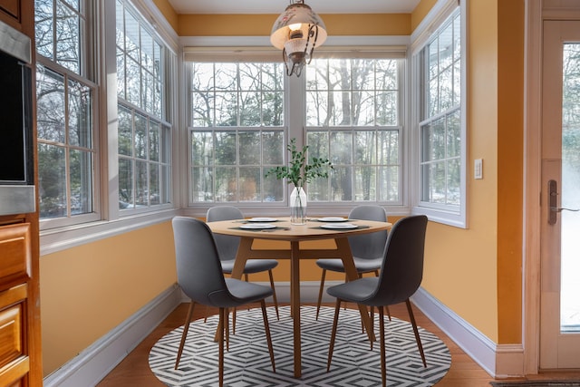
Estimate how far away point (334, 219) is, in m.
2.73
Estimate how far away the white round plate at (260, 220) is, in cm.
273.6
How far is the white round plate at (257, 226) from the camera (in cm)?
229.3
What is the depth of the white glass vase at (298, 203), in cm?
255.5
